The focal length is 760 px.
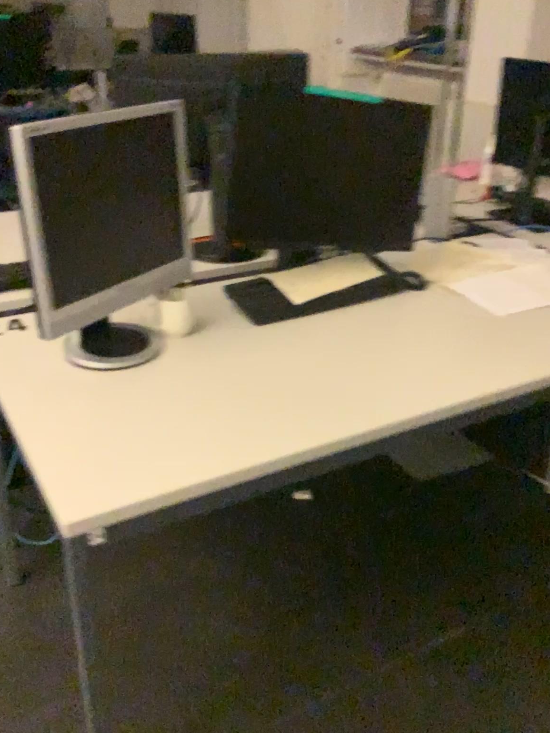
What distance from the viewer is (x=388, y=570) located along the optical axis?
208 centimetres

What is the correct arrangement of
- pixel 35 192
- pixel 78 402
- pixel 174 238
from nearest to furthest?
pixel 35 192, pixel 78 402, pixel 174 238

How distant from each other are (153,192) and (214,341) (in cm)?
34

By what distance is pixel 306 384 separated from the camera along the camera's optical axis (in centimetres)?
148

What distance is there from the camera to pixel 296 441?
51.3 inches

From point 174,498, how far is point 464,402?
0.59 m

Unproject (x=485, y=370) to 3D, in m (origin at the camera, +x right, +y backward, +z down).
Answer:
(0.43, -1.54, 0.01)

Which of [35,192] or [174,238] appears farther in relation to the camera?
[174,238]

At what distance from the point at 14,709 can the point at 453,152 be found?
1930 millimetres

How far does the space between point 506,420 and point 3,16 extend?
349 cm

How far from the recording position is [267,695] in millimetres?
1721

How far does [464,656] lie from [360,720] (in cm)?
32

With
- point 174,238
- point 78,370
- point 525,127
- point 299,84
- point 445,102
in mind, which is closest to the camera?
point 78,370

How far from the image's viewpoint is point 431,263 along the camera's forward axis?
6.87 ft

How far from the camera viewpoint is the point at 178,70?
6.77 ft

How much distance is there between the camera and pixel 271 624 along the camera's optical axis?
6.25 feet

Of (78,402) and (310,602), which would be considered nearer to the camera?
(78,402)

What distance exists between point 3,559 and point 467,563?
49.3 inches

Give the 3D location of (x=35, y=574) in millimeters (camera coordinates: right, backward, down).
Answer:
(-629, -2044, 544)

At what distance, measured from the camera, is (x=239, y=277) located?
5.84ft

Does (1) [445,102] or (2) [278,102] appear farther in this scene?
(1) [445,102]

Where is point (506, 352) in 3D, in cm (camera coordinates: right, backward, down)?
(49, -161, -3)

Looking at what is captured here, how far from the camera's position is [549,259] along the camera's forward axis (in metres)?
2.18
